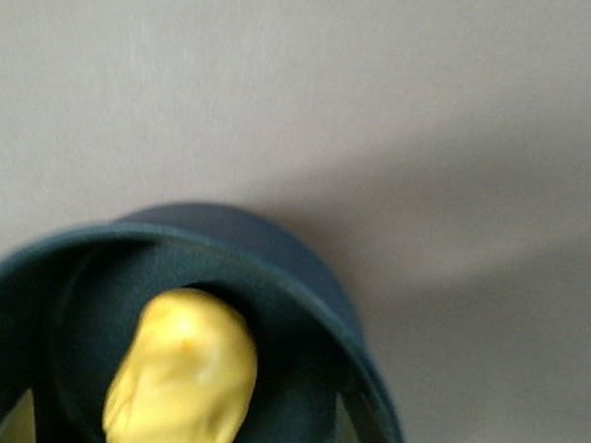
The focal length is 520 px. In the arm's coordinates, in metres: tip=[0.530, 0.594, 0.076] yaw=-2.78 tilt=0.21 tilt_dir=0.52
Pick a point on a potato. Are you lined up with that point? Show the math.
Potato: at (181, 391)
Going straight down, the gripper lands at: (208, 368)
Offset right in the image ≈ -0.010 m
Offset up in the image ≈ -0.008 m
Image right, in the arm's axes = (cos(yaw), sin(yaw)) = (cos(-2.78), sin(-2.78)) = (-0.935, -0.354)
Image up, in the arm's axes = (-sin(yaw), cos(yaw)) = (0.354, -0.935)
Move = offset right × image right + offset up × image up = -0.010 × (-0.935, -0.354) + (-0.008) × (0.354, -0.935) = (0.007, 0.011) m
Target = tip + move = (0.530, 0.594) + (0.007, 0.011) = (0.537, 0.605) m
Length of the move = √(0.007² + 0.011²) = 0.013 m
Lined up (within 0.02 m)? 0.013 < 0.02, so yes
